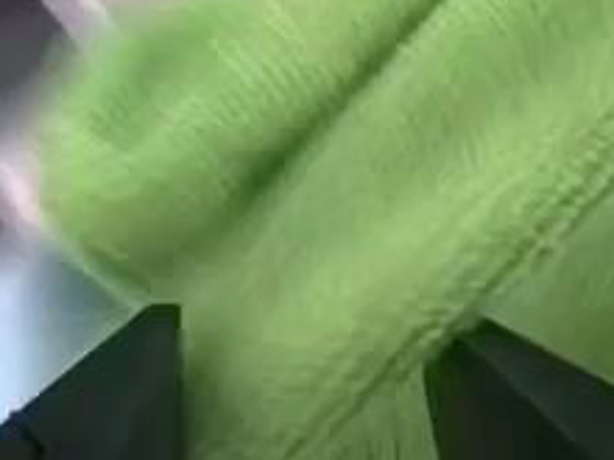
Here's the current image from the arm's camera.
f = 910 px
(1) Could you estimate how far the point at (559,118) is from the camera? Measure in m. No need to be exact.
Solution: 0.11 m or so.
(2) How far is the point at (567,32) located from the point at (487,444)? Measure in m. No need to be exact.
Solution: My estimate is 0.05 m.
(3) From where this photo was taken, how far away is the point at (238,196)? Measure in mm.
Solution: I'd estimate 121 mm.
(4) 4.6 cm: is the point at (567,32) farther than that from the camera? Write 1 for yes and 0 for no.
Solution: 1
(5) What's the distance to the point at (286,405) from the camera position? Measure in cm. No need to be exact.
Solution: It's roughly 11 cm from the lens.
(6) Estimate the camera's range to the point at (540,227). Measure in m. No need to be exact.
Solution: 0.11 m from the camera.
